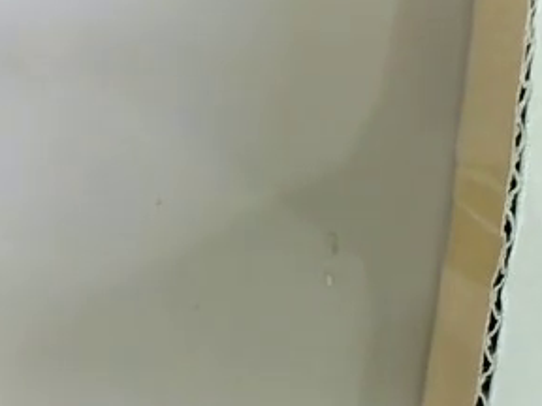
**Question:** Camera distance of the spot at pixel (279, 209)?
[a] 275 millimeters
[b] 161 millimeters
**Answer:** a

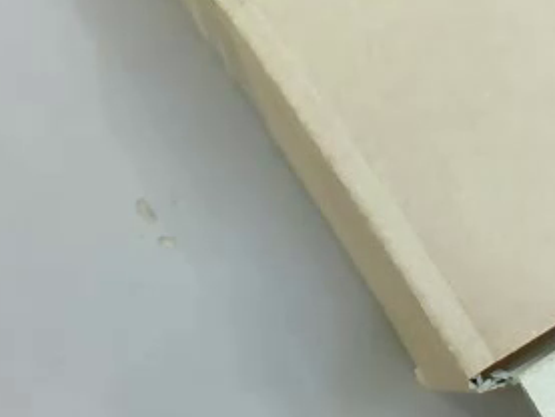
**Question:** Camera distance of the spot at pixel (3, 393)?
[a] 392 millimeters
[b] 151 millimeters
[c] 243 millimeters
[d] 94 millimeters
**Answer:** c

